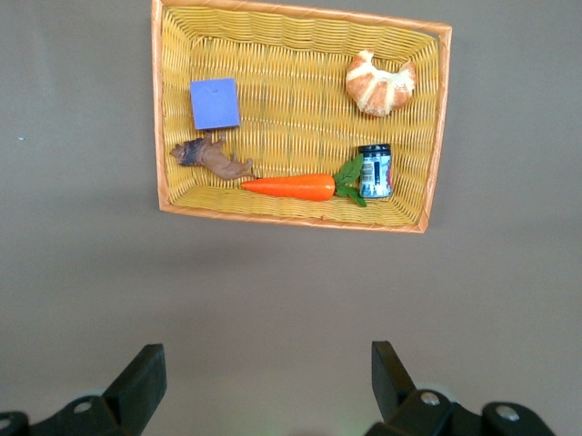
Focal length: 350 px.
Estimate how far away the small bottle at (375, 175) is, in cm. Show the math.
Actual span ≈ 7.7 cm
Opposite edges: (374, 145), (376, 197)
Span in pixels = √((376 − 374)² + (197 − 145)²) = 52 px
Distance = focal length × actual span ÷ span in pixels = 350 × 7.7 ÷ 52 = 51.8 cm
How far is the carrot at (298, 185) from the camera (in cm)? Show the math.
Actual span ≈ 16.1 cm
Opposite edges: (249, 190), (355, 181)
Span in pixels = √((355 − 249)² + (190 − 181)²) = 106 px
Distance = focal length × actual span ÷ span in pixels = 350 × 16.1 ÷ 106 = 53.2 cm
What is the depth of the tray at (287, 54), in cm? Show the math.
Actual span ≈ 39.6 cm
Opposite edges: (153, 103), (443, 127)
Span in pixels = √((443 − 153)² + (127 − 103)²) = 291 px
Distance = focal length × actual span ÷ span in pixels = 350 × 39.6 ÷ 291 = 47.6 cm
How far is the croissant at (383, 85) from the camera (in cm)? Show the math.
Actual span ≈ 9.5 cm
Opposite edges: (347, 75), (411, 94)
Span in pixels = √((411 − 347)² + (94 − 75)²) = 67 px
Distance = focal length × actual span ÷ span in pixels = 350 × 9.5 ÷ 67 = 49.6 cm
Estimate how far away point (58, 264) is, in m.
0.578
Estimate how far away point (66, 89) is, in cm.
52.4
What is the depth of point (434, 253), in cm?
59.1
